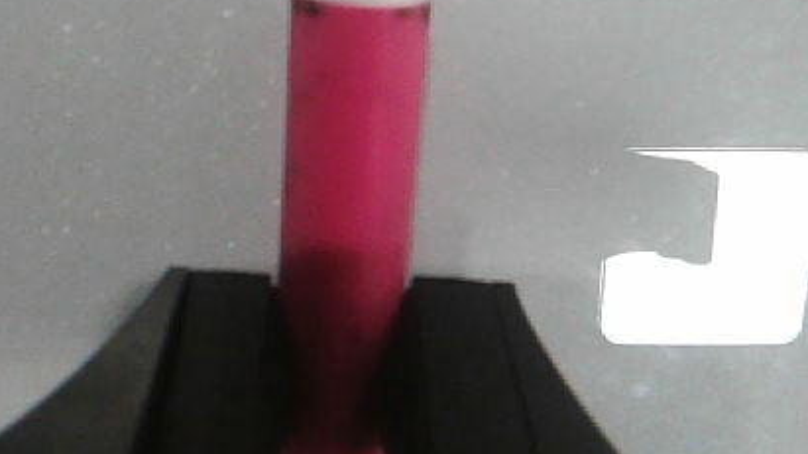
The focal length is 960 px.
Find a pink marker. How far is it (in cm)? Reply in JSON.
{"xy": [360, 6], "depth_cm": 9.2}
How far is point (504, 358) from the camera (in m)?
0.098
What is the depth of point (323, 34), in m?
0.093
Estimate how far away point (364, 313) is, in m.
0.104
